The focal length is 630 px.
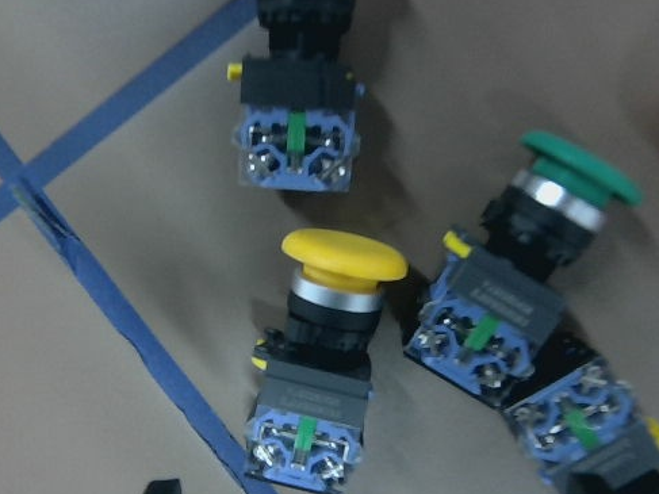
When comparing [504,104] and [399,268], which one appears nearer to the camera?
[399,268]

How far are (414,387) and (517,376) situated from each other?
4.2 cm

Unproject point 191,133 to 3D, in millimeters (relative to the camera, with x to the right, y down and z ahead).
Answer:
(-46, -38, 211)

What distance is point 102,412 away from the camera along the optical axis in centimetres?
22.3

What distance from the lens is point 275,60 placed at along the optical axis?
177 mm

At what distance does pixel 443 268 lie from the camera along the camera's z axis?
0.211 m

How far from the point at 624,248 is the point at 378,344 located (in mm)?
87

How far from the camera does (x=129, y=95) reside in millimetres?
211

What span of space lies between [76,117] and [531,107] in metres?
0.151

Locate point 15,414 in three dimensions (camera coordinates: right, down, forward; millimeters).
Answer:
(-114, 61, 224)

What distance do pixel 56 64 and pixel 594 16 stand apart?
0.176m

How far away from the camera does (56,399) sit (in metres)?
0.223

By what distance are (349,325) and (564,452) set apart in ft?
0.246

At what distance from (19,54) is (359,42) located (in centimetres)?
11.4

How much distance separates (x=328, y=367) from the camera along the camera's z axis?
19.1cm

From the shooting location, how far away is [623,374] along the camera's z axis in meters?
0.212

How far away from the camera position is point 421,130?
0.207m

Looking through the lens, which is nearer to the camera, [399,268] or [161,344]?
[399,268]

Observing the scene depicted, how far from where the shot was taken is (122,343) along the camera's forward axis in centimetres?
22.0

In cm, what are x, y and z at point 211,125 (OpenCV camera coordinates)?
(-3.9, -4.1, 21.0)

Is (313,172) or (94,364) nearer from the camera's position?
(313,172)
